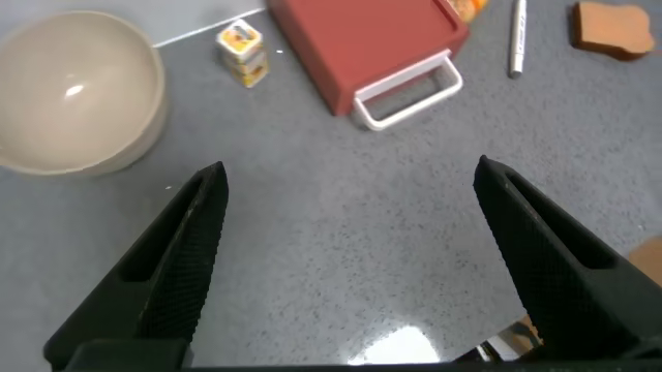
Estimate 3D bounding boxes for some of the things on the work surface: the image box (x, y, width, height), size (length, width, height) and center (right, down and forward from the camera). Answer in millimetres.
1. small yellow white box: [216, 20, 53, 68]; [49, 49, 79]; [-115, -165, 439] mm

